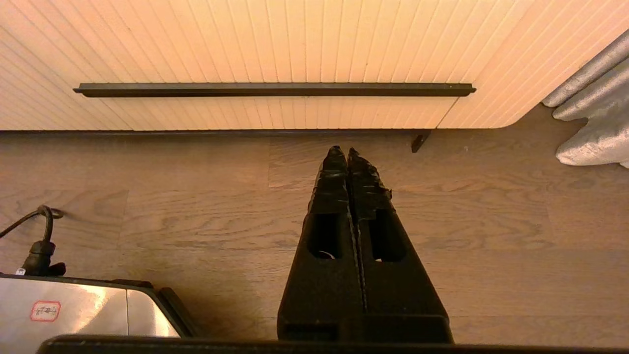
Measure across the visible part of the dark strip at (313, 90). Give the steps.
Real span ≈ 59.6 cm
Edges: (73, 90), (476, 90)
Apparent span = 476 − 73 = 403 px
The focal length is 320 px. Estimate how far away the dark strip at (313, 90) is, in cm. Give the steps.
Distance from the camera = focal length × real span ÷ apparent span = 320 × 59.6 ÷ 403 = 47.3 cm
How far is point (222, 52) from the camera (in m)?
0.41
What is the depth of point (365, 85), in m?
0.47
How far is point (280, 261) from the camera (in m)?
0.64
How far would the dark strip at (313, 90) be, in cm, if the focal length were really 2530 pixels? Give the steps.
Distance from the camera = focal length × real span ÷ apparent span = 2530 × 59.6 ÷ 403 = 374.2 cm
